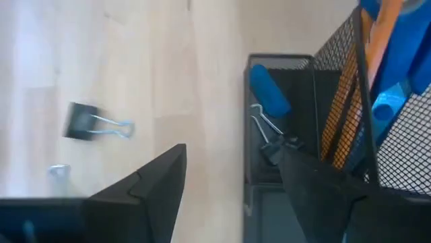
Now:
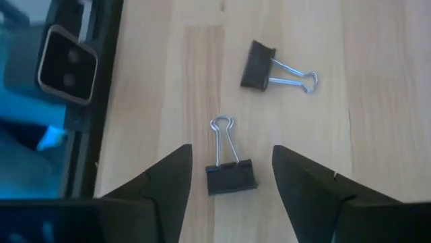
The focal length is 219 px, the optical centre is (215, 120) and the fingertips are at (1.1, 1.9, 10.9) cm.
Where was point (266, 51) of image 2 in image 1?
[86, 110]
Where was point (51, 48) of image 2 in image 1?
out of view
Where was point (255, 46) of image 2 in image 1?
[76, 107]
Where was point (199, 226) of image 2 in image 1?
out of view
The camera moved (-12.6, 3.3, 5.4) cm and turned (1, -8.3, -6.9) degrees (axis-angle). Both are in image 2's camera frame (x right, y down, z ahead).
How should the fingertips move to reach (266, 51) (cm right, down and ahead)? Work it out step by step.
Match in image 1: (86, 110)
Lens distortion: small
Without the rotation = (86, 110) rotated by (-1, 8.3, 6.9) degrees = (127, 102)
Parallax in x = 127 − 266 = -139 px
Pixels from centre = 127 − 215 = -88 px
Depth = (focal length × move right − pixels from centre × move ahead) ÷ parallax = (219 × (-12.6) − (-88) × 5.4) ÷ (-139) = (-2759.4 − (-475.2)) ÷ (-139) = -2284.2 ÷ (-139) = 16.4 cm
Right of the camera = (x − centre x) × depth ÷ focal length = (266 − 215) × 16.4 ÷ 219 = 3.8 cm
Down from the camera = (y − centre y) × depth ÷ focal length = (51 − 120) × 16.4 ÷ 219 = -5.2 cm
From the fingertips = (right, down, depth) − fingertips = (3.8, -5.2, 16.4) − (1.1, 1.9, 10.9) = (2.7, -7.1, 5.5) cm
Is that point where the fingertips would close? no
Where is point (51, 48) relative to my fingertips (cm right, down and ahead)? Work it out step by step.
Match in image 1: out of view, so can't triangulate
Depth ≈ 13.8 cm
Right of the camera ≈ -10.5 cm
Down from the camera ≈ -4.6 cm
From the fingertips = (right, down, depth) − fingertips = (-10.5, -4.6, 13.8) − (1.1, 1.9, 10.9) = (-11.6, -6.5, 2.9) cm
Is that point where the fingertips would close? no
